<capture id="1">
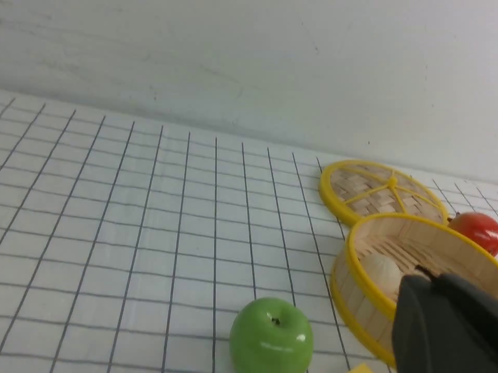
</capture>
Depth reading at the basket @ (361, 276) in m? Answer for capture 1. 0.507
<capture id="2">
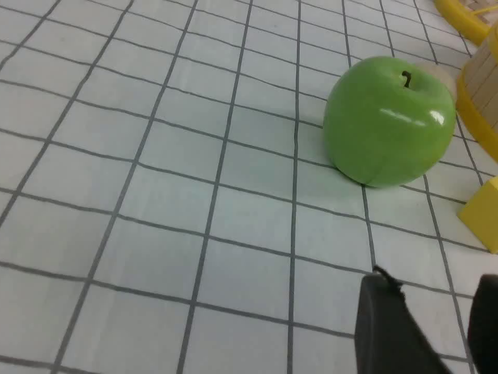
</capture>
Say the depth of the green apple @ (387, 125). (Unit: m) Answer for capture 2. 0.269
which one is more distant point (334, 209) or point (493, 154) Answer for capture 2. point (493, 154)
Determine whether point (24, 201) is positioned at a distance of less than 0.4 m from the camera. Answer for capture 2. yes
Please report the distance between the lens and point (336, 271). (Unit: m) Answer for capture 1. 0.568
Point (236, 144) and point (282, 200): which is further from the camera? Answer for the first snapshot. point (236, 144)
